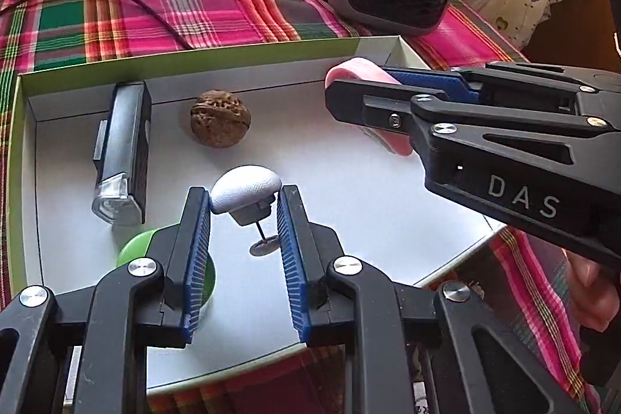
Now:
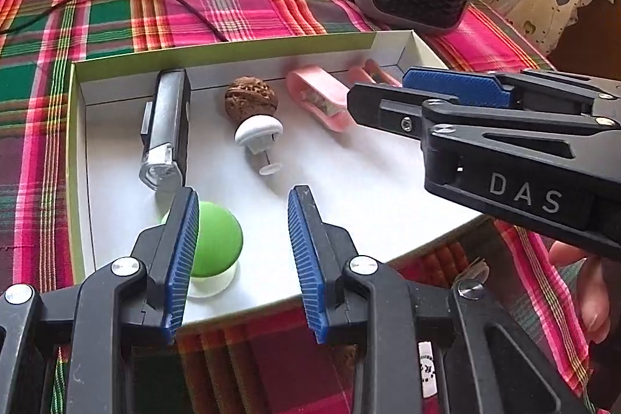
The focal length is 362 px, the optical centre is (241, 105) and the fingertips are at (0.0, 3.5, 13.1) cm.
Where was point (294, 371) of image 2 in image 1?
out of view
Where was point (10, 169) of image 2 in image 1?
out of view
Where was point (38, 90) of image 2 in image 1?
out of view
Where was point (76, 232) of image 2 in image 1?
[22, 276]
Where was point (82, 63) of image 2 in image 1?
[30, 75]
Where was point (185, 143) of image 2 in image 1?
[143, 170]
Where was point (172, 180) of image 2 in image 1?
[129, 213]
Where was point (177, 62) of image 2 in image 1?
[135, 73]
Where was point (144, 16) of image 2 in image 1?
[98, 19]
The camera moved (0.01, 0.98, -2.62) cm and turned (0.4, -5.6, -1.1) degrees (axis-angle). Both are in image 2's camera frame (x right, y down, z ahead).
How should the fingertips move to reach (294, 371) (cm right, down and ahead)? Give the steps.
Same point in image 1: out of view, so can't triangulate
Depth ≈ 12.2 cm
Right of the camera ≈ 2.2 cm
Down from the camera ≈ 11.3 cm
From the fingertips = (right, down, depth) - fingertips = (2.2, 11.3, 12.2) - (0.0, 3.5, 13.1) = (2.2, 7.8, -0.9) cm
Between the fingers? no
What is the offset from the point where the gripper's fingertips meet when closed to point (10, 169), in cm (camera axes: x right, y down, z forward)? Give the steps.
Same point in image 1: out of view, so can't triangulate
Depth ≈ 17.4 cm
Right of the camera ≈ -13.2 cm
Down from the camera ≈ 3.7 cm
From the fingertips = (right, down, depth) - fingertips = (-13.2, 3.7, 17.4) - (0.0, 3.5, 13.1) = (-13.2, 0.2, 4.3) cm
Between the fingers? no
